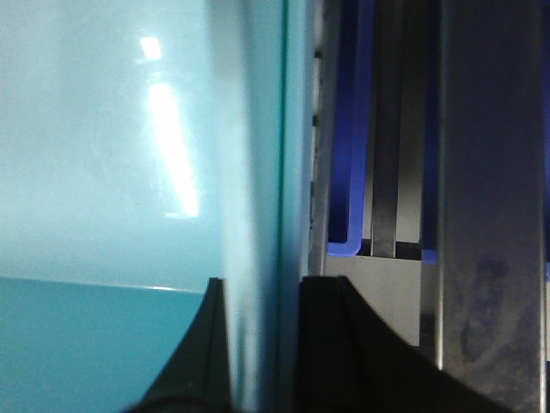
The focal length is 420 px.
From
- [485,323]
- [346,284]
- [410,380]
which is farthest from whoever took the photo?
[485,323]

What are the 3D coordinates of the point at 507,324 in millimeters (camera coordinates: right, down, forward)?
(97, 55, 178)

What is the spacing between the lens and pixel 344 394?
7.2 cm

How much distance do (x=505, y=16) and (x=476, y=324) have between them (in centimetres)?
13.6

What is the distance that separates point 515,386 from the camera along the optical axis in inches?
7.05

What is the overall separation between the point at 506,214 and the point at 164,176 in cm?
15.8

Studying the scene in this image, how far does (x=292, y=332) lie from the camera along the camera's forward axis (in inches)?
3.45

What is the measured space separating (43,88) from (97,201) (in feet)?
0.20

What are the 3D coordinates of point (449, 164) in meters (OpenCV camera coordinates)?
(0.079, -0.013, 0.194)

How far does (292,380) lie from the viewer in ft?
0.26

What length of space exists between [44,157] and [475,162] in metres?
0.20

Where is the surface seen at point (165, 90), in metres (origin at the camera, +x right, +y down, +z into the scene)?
(-0.051, -0.048, 0.199)

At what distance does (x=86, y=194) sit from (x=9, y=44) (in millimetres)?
80

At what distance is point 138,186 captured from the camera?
0.693 feet

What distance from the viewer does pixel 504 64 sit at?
192mm

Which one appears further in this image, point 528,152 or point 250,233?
point 528,152

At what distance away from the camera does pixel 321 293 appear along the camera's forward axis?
0.10m

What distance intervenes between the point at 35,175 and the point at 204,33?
0.362ft

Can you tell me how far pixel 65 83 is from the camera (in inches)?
8.18

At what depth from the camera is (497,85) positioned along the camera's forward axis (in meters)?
0.19

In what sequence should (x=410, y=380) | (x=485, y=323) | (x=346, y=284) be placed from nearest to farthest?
(x=410, y=380), (x=346, y=284), (x=485, y=323)

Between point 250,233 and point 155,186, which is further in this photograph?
point 155,186

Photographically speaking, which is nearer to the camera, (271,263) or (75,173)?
(271,263)
